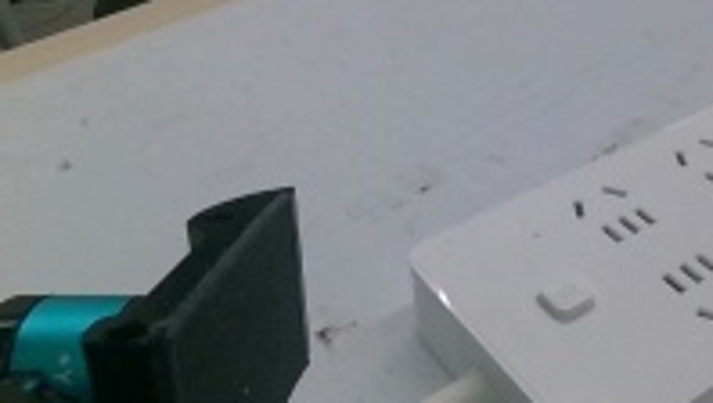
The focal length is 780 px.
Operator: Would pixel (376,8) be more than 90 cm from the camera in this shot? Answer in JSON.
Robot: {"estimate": false}
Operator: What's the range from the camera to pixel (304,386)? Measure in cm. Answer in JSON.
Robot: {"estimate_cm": 23.0}
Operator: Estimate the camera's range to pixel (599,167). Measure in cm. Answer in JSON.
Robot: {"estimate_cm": 24.1}
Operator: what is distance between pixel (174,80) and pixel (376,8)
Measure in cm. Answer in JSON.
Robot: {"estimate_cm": 11.0}
